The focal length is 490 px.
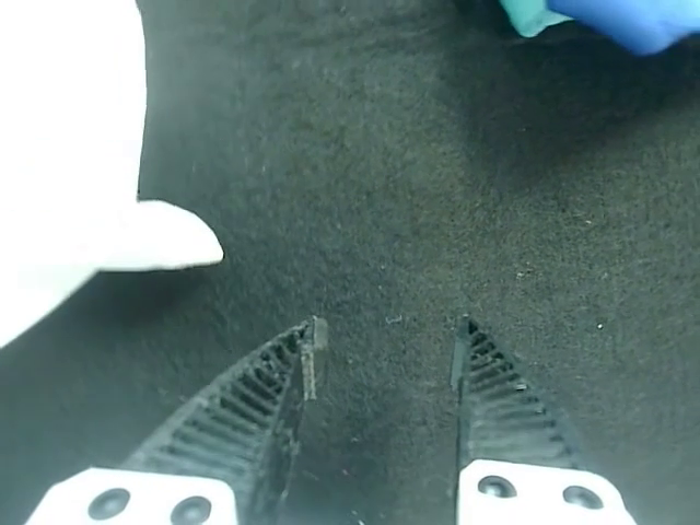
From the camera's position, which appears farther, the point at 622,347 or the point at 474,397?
the point at 622,347

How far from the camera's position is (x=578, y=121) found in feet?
0.53

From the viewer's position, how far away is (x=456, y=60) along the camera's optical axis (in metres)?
0.16

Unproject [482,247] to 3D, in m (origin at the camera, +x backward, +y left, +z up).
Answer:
(-0.161, -0.039, 0.005)

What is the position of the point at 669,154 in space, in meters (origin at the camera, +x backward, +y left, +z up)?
(-0.163, -0.101, 0.036)

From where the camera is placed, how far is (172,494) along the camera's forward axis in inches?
2.89

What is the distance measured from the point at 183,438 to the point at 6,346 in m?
0.11

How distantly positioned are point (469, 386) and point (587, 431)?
3.19 inches

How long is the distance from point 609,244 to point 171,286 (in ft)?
0.47

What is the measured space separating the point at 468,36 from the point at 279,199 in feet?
0.27

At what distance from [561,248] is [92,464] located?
16.7 cm

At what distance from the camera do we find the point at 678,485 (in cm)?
16.1

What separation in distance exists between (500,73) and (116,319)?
0.483ft

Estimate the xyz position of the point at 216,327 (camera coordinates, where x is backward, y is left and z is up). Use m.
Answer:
(-0.159, 0.047, -0.021)

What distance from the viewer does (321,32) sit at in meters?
0.16

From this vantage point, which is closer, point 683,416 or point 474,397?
point 474,397

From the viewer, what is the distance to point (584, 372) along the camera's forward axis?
0.16 meters

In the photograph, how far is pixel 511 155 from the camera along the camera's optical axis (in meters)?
0.16

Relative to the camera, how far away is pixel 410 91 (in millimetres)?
160

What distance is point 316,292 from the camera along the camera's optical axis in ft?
0.52
